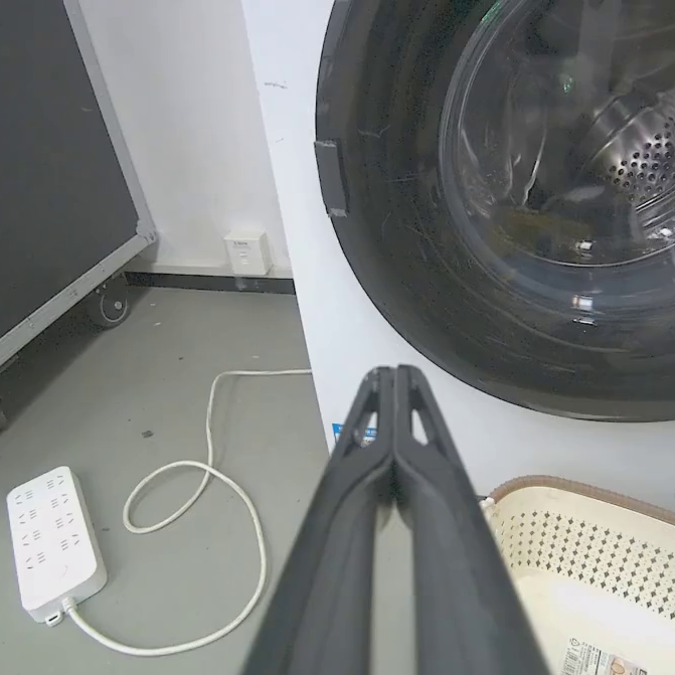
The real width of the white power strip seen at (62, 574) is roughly 10.6 cm.
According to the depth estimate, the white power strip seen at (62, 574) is 61.9 cm from the camera.
